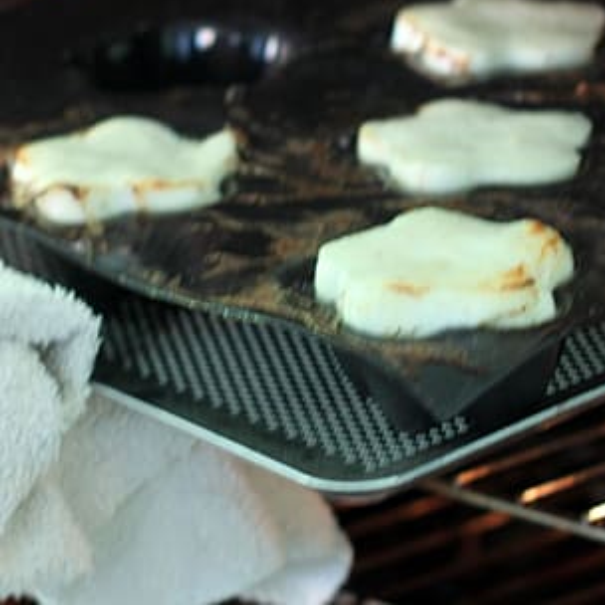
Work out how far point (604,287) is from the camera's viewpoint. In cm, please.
approximately 68.7 cm

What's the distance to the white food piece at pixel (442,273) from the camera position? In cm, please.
approximately 67.9 cm

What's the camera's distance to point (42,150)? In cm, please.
approximately 75.5 cm

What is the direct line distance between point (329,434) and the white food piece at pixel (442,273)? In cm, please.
approximately 5.3 cm

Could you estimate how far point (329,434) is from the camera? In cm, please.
approximately 68.3 cm

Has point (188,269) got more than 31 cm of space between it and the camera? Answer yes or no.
yes

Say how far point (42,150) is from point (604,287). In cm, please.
approximately 18.0 cm

